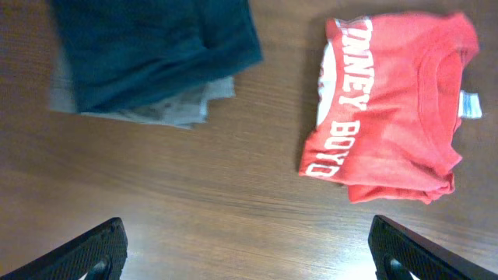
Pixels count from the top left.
Along the gripper's pointing direction, would the tag at (469, 105) lie beyond a 60 cm advance? (Y/N)
N
Is the target, the tag at (469, 105), left or right of where the fingers are? Tell me briefly.
Confirmed: right.
You're trying to reach the fabric at (379, 150). Move left or right? Tell me briefly.
Right, that's it.
What is the depth gap between the gripper fingertips and the fabric at (379, 150), along the approach direction only? Tell me briefly.
Approximately 22.9 cm.
